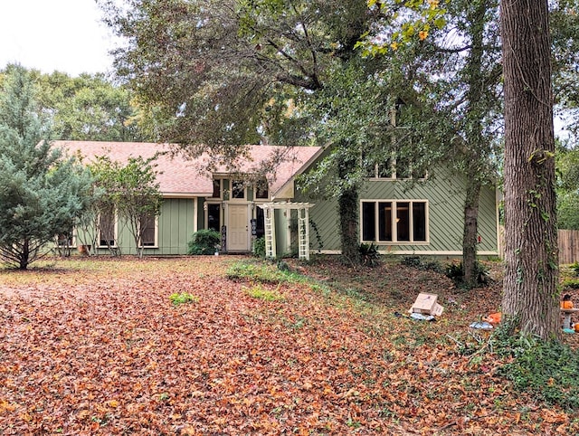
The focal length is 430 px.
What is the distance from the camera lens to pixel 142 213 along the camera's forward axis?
44.3ft

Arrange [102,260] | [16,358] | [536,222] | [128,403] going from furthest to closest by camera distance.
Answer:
[102,260] > [536,222] > [16,358] > [128,403]

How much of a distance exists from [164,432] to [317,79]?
9393 mm

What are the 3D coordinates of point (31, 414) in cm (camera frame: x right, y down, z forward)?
(-179, 136, 299)

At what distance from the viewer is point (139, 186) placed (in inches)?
516

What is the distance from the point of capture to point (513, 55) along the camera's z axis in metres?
4.77

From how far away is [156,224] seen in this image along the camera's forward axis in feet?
49.4

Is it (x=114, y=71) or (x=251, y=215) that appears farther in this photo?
(x=251, y=215)

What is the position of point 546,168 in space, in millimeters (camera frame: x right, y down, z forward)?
(2761, -529, 4645)

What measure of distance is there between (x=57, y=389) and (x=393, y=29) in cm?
884

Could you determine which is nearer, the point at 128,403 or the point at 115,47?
the point at 128,403

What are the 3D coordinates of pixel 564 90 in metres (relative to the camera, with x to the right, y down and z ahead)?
(5.06, -2.36, 7.98)

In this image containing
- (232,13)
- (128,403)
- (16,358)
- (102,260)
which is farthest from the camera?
(102,260)

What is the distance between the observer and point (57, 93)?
83.2 feet

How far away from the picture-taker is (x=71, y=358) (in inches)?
154

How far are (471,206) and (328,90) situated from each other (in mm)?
4120

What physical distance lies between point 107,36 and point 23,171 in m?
3.22

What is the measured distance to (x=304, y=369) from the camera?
4.26m

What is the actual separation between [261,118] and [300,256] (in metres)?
4.20

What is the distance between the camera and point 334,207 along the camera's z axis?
47.2ft

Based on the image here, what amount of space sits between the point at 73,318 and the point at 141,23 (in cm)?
598

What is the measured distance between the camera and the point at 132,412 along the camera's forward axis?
3121 mm

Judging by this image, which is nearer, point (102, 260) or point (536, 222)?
point (536, 222)
